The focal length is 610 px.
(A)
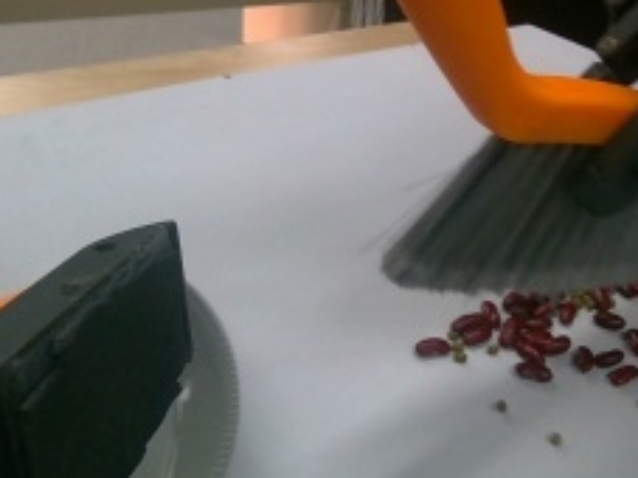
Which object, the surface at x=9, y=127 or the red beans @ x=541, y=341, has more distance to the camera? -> the surface at x=9, y=127
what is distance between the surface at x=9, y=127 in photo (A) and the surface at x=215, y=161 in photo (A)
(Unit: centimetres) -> about 11.8 centimeters
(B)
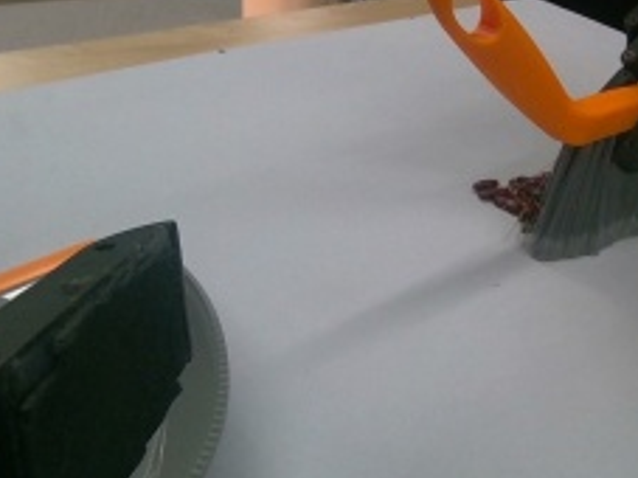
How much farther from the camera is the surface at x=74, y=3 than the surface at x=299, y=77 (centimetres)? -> about 106.7 centimeters
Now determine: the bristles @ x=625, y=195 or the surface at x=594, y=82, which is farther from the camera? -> the surface at x=594, y=82
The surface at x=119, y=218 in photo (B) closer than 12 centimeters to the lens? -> no
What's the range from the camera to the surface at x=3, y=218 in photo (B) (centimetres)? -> about 29.2 centimeters
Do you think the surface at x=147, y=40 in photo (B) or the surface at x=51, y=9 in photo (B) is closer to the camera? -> the surface at x=147, y=40 in photo (B)
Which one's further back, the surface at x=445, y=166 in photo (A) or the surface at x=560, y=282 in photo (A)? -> the surface at x=445, y=166 in photo (A)
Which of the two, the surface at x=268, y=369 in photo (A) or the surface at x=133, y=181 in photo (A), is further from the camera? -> the surface at x=133, y=181 in photo (A)
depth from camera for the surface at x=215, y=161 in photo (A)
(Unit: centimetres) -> about 36.9 centimeters
